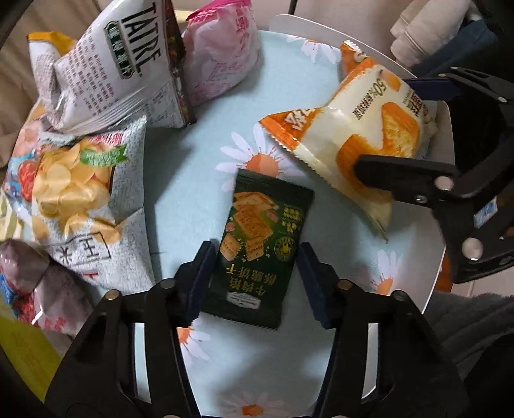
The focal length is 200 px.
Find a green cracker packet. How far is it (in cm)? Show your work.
Location: (262, 248)
Edge pixels: (221, 240), (294, 259)
Span in pixels = sqrt((294 - 221)**2 + (259 - 240)**2) = 75 px
Real span ~ 4.6 cm
Depth = focal length * real span / span in pixels = 200 * 4.6 / 75 = 12.3 cm
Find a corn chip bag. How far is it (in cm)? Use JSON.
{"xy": [87, 199], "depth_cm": 7.7}
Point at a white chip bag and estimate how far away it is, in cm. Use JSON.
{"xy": [128, 68], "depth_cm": 6.1}
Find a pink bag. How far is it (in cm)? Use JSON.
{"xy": [222, 55], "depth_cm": 9.1}
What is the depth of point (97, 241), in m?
0.089
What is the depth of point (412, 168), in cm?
6.2
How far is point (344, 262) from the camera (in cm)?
11.8
